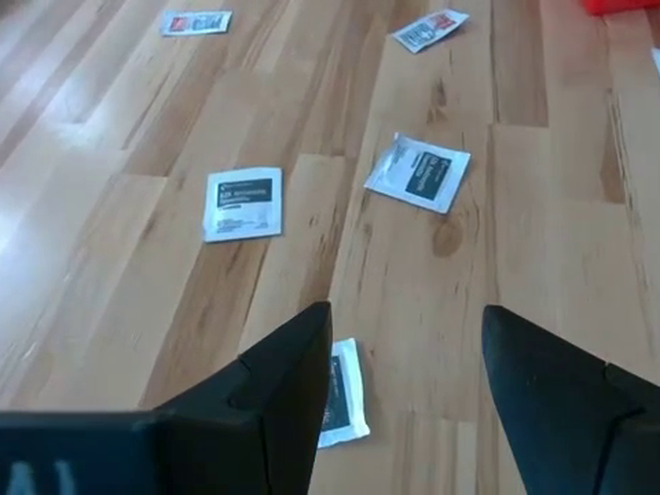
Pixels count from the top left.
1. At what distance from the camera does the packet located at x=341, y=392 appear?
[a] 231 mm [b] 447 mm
a
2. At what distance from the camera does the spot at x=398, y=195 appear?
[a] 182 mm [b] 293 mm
b
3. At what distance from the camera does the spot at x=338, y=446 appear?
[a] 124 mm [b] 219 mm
b
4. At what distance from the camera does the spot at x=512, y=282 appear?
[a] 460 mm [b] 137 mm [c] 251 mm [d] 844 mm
c
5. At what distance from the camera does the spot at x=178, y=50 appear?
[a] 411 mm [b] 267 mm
a
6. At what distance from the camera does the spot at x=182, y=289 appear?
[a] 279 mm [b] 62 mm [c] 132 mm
a
